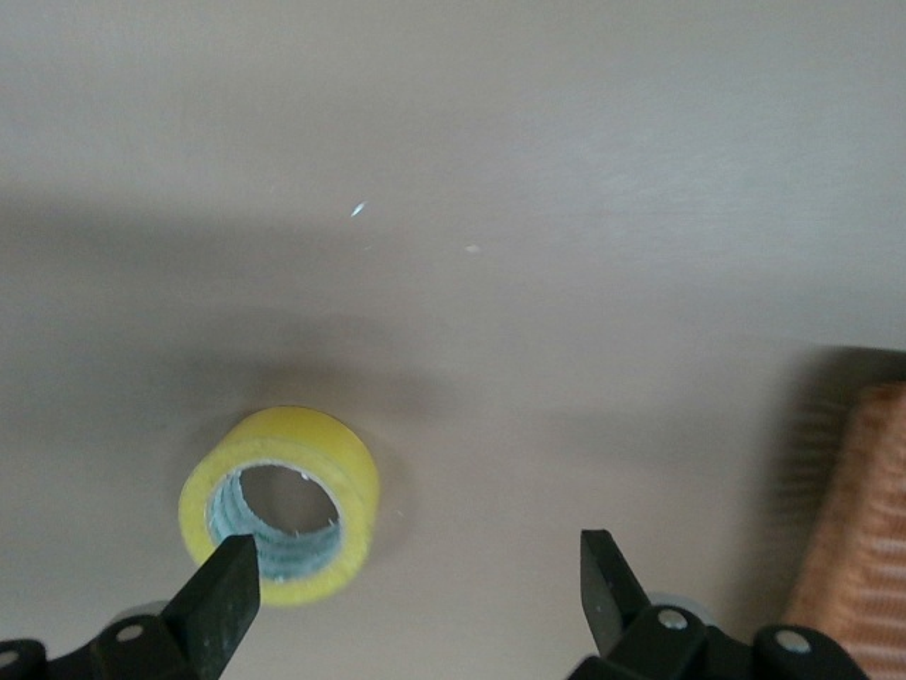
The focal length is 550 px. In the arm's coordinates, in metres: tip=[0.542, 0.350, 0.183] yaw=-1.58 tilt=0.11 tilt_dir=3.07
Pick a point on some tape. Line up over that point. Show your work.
Tape: at (303, 567)
Going straight down, the gripper lands at: (437, 377)
Gap right in the image ≈ -0.076 m
Gap up in the image ≈ -0.097 m
Image right, in the arm's axes = (cos(yaw), sin(yaw)) = (cos(-1.58), sin(-1.58)) = (-0.009, -1.000)
Image up, in the arm's axes = (-sin(yaw), cos(yaw)) = (1.000, -0.009)
Move = gap right · image right + gap up · image up = -0.076 · (-0.009, -1.000) + (-0.097) · (1.000, -0.009) = (-0.096, 0.077) m
Goal = tip + move = (0.542, 0.350) + (-0.096, 0.077) = (0.446, 0.427) m
Length of the move = √((-0.096)² + 0.077²) = 0.123 m
Lined up before the move (within 0.02 m)? 0.123 ≥ 0.02, so no
